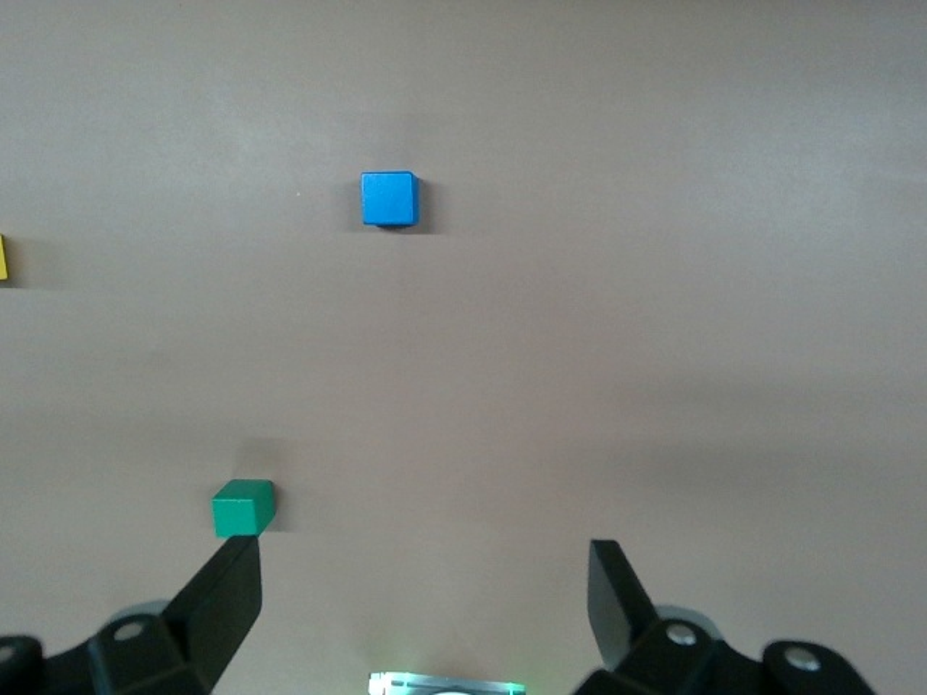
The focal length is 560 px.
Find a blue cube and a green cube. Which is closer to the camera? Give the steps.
Blue cube: at (388, 199), depth ~ 53.4 cm
Green cube: at (242, 507), depth ~ 61.4 cm
Comparison: 53.4 < 61.4
Closer to the camera: blue cube
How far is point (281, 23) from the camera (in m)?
0.55
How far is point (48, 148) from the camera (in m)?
0.59
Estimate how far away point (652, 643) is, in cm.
10.4
